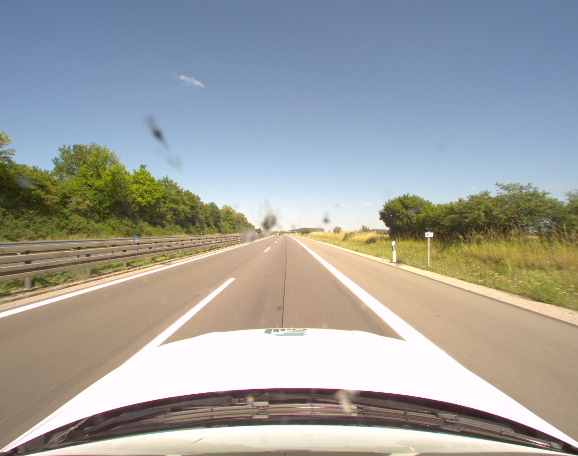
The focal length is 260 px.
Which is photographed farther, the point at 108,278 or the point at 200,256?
the point at 200,256

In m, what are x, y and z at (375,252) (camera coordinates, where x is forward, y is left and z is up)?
(20.10, -6.53, -1.84)

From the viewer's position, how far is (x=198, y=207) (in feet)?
239

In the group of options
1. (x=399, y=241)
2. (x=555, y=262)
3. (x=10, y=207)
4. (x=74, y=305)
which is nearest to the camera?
(x=74, y=305)

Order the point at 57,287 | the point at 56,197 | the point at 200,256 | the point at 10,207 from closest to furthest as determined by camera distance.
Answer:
1. the point at 57,287
2. the point at 200,256
3. the point at 10,207
4. the point at 56,197

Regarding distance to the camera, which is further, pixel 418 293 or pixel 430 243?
pixel 430 243

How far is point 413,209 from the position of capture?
2017 centimetres

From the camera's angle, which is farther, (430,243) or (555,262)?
(430,243)

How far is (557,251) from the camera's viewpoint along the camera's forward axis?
838 cm

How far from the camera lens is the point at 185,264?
505 inches

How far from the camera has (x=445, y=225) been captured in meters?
16.1

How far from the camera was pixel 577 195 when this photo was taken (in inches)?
380

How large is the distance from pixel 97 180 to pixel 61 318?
4258 cm

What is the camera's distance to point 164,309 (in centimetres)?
513

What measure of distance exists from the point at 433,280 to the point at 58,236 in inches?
1346

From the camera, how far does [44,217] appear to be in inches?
1047

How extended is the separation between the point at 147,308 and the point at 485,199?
15.3 m

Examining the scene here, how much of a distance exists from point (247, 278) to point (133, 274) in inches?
186

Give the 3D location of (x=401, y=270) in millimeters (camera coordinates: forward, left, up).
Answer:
(10104, -4280, -1617)

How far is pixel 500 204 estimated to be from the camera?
1195 cm

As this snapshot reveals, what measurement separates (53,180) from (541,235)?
43677 mm

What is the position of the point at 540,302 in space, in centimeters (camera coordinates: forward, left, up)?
(578, -539, -159)

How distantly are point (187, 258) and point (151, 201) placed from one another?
36.5 metres
